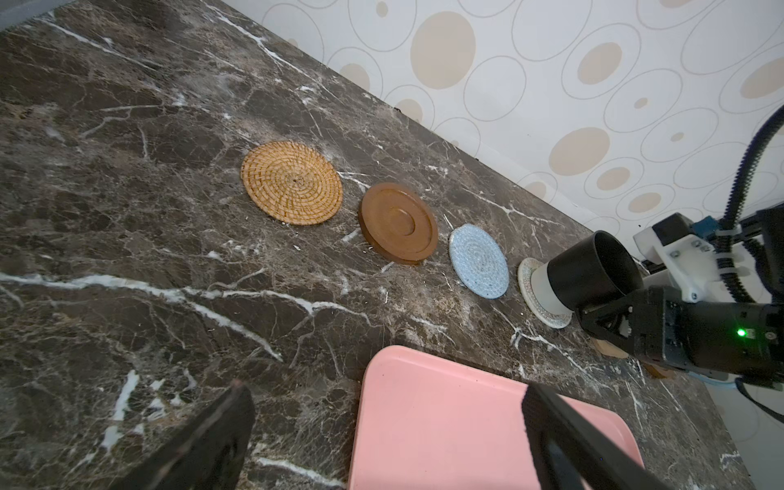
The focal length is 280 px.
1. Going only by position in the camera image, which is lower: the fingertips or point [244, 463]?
Point [244, 463]
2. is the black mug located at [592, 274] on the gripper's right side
Yes
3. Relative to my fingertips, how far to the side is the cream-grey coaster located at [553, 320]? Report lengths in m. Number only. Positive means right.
+0.243
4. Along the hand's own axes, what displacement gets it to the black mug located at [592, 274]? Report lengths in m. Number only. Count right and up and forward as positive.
(+0.250, -0.091, +0.219)
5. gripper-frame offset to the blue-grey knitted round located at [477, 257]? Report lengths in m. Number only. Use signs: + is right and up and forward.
(+0.129, -0.100, +0.275)
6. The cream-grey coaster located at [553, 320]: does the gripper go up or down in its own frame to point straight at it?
down
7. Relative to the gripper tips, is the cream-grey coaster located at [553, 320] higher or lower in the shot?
Higher
